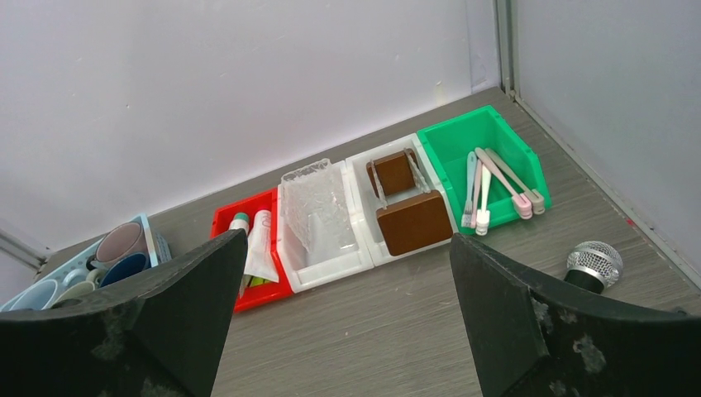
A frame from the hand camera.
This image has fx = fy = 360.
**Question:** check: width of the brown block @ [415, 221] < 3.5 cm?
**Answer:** no

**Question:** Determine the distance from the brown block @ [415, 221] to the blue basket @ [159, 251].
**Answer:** around 45.8 cm

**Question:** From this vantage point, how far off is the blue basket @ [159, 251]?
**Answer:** around 61.2 cm

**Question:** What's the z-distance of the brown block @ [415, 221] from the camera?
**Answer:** around 40.8 cm

